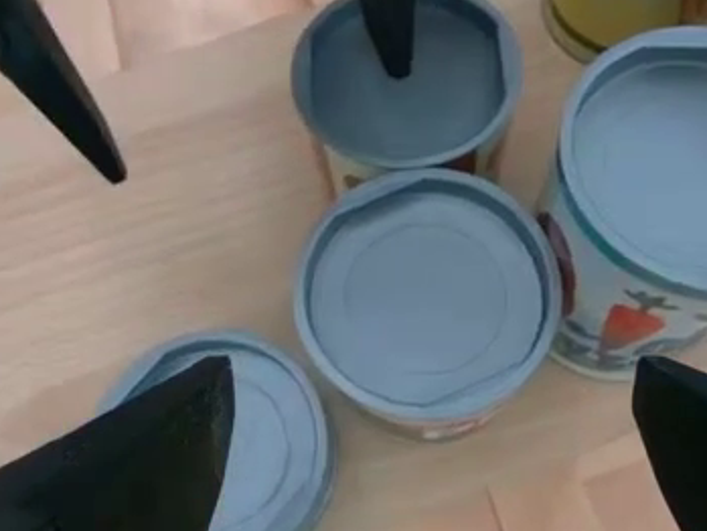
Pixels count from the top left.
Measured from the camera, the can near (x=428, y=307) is 16.3 cm away.
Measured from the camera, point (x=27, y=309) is 23.0 cm away.
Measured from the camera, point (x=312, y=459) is 17.4 cm away.
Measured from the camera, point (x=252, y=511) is 17.1 cm away.
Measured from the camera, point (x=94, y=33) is 46.5 cm away.
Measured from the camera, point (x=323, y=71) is 19.1 cm away.
